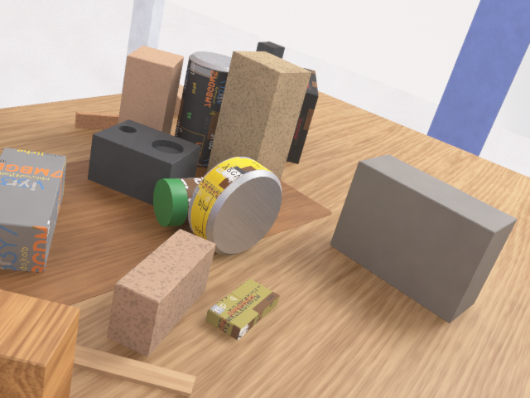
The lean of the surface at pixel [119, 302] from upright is 0 degrees.
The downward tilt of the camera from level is 25 degrees.
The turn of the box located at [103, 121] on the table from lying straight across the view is 26 degrees.
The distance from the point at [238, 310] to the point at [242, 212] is 0.09 m.
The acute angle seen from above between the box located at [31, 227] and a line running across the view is 78 degrees.
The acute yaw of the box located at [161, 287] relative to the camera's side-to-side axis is 70 degrees.
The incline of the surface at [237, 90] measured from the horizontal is 90 degrees.
